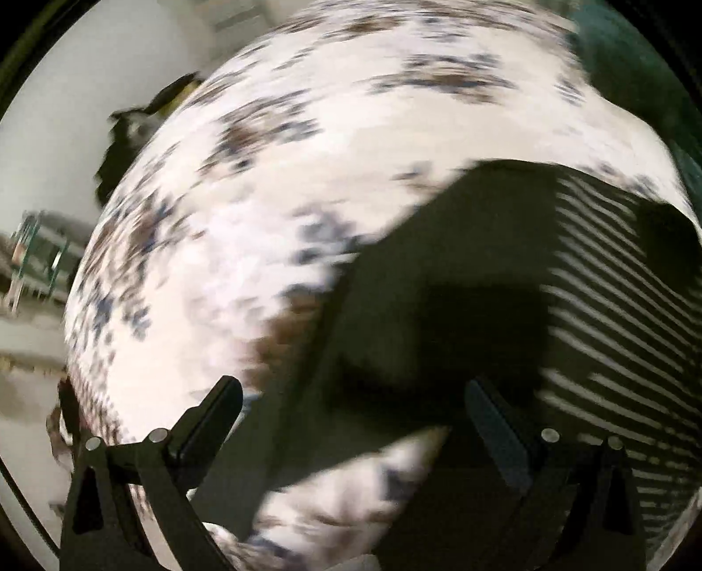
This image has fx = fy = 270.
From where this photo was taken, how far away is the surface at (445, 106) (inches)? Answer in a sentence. Seen from the camera, the surface at (445, 106) lies at a depth of 12.2 in.
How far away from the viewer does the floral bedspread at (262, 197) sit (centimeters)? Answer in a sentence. The floral bedspread at (262, 197) is at a depth of 32.5 cm.
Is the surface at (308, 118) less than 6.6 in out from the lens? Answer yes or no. No.
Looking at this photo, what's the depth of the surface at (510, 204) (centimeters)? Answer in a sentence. From the viewpoint of this photo, the surface at (510, 204) is 23.7 cm away.
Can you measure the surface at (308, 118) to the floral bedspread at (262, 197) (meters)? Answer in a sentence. Measured point to point, the surface at (308, 118) and the floral bedspread at (262, 197) are 0.156 m apart.
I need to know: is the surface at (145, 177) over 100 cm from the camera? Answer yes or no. No.
